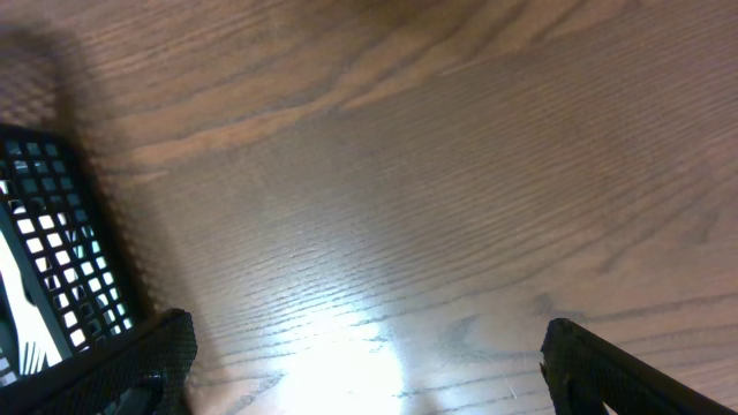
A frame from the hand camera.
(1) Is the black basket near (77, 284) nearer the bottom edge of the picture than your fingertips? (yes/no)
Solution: no
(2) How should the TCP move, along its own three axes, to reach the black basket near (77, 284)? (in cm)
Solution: left 18.6 cm, then down 7.4 cm, then forward 12.3 cm
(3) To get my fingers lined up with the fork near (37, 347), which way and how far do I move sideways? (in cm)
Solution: left 25.9 cm
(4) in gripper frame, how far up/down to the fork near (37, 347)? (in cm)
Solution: down 15.2 cm
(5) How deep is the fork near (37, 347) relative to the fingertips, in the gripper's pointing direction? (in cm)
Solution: 14.6 cm
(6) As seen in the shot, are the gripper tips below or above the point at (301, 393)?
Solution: above
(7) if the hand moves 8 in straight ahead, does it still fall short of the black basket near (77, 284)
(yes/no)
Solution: no
